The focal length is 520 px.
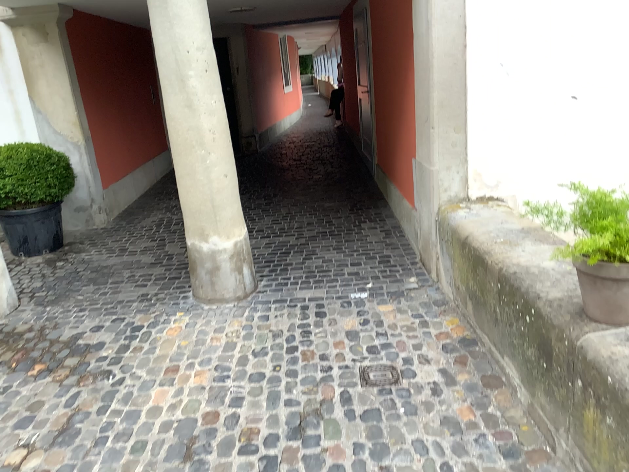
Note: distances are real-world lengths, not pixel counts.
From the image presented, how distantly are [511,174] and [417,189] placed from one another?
24.6 inches

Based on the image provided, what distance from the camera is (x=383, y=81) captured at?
4961 mm

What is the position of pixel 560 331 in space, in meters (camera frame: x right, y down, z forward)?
(0.90, 0.34, 1.88)

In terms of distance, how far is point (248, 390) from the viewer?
266 cm

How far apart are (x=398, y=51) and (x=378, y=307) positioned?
7.03 ft

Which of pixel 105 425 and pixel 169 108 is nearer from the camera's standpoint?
pixel 105 425

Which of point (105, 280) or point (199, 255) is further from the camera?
point (105, 280)

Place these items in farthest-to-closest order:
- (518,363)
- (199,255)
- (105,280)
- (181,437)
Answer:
(105,280)
(199,255)
(181,437)
(518,363)

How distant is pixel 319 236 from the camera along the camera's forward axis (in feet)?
16.0

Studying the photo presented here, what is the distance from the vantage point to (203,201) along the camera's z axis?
3299mm

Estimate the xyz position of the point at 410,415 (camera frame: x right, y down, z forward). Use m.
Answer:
(0.46, 0.82, 2.39)

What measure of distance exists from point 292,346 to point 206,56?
181 centimetres

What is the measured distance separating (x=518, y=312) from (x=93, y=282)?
3353 millimetres

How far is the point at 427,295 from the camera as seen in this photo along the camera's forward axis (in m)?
3.53

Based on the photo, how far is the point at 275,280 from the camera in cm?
401

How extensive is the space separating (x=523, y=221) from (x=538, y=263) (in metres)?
0.68

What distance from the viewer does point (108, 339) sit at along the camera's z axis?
330 cm

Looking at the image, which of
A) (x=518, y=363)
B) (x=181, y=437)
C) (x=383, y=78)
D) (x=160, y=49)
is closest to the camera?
(x=518, y=363)

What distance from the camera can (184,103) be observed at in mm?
3127

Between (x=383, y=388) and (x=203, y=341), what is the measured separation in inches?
45.9

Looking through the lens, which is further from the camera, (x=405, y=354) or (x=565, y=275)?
(x=405, y=354)

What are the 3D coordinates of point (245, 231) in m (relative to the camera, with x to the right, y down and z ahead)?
(-0.43, -0.04, 3.56)

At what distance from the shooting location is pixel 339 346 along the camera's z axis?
3014 mm
